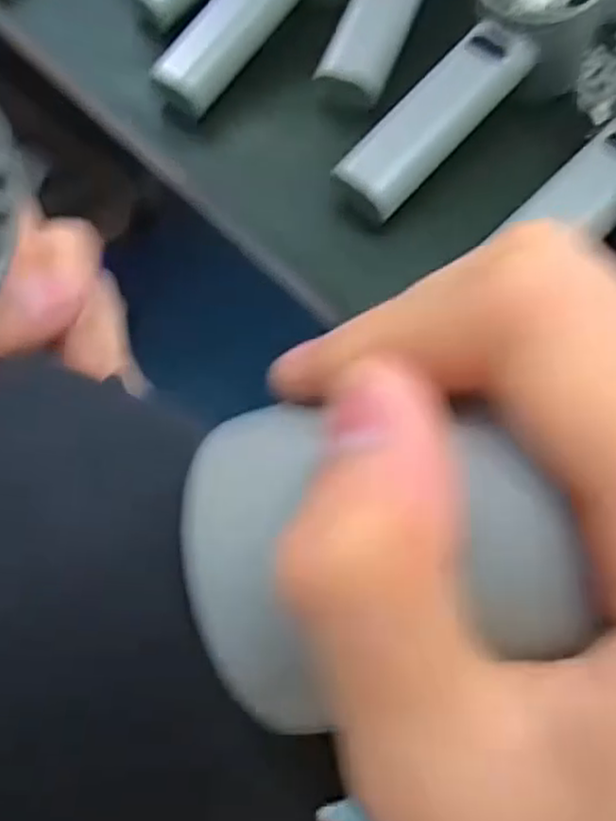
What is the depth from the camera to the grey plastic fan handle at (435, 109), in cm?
32.9
